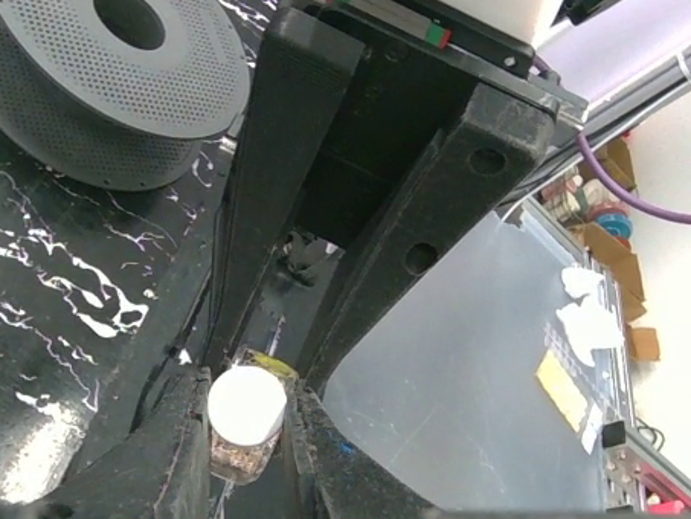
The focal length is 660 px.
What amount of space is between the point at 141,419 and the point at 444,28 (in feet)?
1.02

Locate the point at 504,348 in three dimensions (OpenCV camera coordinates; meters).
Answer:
(0.166, 0.097, 0.727)

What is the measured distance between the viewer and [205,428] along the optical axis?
0.356 feet

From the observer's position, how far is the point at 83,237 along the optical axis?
414 mm

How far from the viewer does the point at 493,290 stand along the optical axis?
2.532 feet

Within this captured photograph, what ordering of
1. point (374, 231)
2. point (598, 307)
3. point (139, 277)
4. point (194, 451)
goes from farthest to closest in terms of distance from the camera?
point (598, 307) → point (139, 277) → point (374, 231) → point (194, 451)

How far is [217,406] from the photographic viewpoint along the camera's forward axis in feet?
0.40

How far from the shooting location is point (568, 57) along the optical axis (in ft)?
2.59

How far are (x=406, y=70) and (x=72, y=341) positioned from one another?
11.52 inches

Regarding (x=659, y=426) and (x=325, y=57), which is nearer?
(x=325, y=57)

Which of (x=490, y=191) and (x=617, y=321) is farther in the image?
(x=617, y=321)

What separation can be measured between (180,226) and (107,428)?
0.17 metres

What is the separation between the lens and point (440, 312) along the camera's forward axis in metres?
0.67

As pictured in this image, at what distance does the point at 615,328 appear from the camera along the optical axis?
93.6 cm

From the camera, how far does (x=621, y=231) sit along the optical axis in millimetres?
3181

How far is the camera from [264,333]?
19.19 inches

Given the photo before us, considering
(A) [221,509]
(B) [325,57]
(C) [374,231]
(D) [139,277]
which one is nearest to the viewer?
(B) [325,57]

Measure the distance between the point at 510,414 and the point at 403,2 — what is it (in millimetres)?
580

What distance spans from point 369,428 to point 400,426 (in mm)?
38

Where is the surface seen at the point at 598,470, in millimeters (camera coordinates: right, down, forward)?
(276, 234, 752)

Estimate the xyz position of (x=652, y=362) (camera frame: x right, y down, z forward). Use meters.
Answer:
(1.219, 0.421, 2.804)

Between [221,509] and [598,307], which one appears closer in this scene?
[221,509]

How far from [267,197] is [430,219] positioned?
42 mm
